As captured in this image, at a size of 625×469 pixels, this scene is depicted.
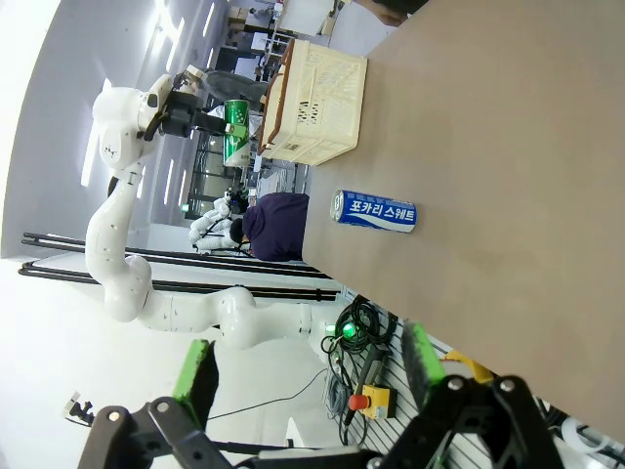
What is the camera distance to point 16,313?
4.165ft

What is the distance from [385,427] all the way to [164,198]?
455.0 cm

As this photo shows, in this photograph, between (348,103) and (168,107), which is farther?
(348,103)

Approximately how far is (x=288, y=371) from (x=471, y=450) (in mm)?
1069

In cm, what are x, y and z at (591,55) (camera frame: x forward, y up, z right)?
(23.4, 18.5, 27.8)

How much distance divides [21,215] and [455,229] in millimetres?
2436

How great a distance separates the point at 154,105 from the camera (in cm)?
60.2

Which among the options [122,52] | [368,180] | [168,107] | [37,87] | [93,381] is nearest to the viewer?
[168,107]

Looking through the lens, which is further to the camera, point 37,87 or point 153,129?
point 37,87

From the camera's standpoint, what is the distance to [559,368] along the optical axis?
0.841 feet

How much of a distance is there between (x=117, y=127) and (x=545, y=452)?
761mm

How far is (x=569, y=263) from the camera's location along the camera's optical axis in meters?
0.268

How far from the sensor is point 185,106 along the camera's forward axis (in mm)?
638

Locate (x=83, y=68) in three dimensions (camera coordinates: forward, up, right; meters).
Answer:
(2.088, 1.337, -1.774)

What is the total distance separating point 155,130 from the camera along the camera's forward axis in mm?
635

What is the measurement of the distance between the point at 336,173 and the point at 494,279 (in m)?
0.660

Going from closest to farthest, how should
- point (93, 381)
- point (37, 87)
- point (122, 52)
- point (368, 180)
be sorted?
point (368, 180) → point (93, 381) → point (37, 87) → point (122, 52)

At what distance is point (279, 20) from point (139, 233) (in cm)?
340.3

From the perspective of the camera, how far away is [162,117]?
627 mm

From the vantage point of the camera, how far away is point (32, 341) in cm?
124.0

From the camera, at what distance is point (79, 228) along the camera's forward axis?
252.4 centimetres

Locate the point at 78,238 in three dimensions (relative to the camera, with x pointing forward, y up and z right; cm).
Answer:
(252.1, 2.3, -197.1)
